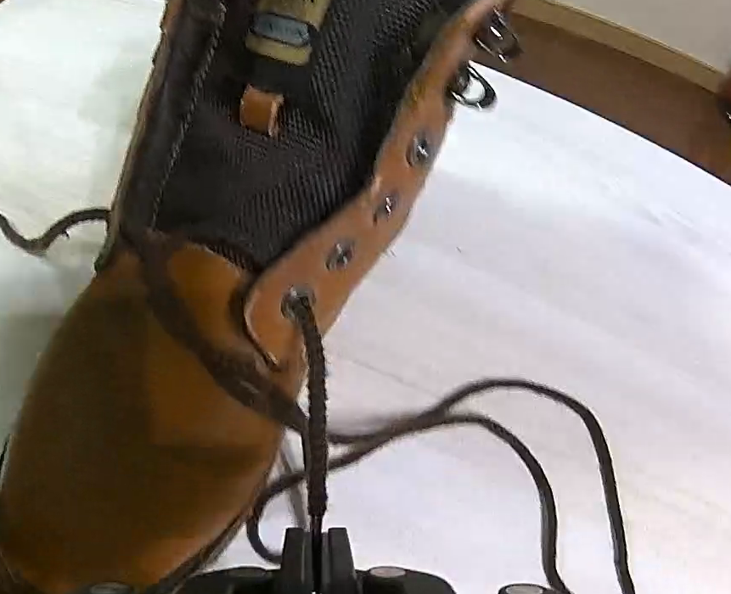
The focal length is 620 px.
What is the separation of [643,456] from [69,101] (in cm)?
35.9

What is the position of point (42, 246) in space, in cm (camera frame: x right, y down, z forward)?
(-15.2, -2.8, 27.4)

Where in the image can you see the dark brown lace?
(315,407)

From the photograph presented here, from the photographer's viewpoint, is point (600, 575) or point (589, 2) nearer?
point (600, 575)

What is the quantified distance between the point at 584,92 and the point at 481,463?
1402 millimetres

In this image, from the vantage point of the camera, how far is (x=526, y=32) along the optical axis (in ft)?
5.062

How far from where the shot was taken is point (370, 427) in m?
0.254

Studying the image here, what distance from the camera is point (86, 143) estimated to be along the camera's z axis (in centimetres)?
31.7

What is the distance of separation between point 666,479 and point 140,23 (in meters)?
0.411

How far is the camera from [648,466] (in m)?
0.256

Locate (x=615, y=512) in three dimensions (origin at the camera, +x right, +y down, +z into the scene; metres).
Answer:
(0.108, 0.087, 0.243)

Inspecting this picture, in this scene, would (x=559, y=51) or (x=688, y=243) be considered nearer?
(x=688, y=243)

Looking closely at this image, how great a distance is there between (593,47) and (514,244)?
1498mm

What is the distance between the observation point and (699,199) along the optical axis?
37.5 cm

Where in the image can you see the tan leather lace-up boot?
(146, 366)

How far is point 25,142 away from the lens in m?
0.313

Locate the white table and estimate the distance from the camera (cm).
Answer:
[648,332], 30.2 cm

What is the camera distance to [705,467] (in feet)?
0.849

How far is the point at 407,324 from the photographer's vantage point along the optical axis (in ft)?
0.948

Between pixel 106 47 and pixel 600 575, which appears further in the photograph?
pixel 106 47
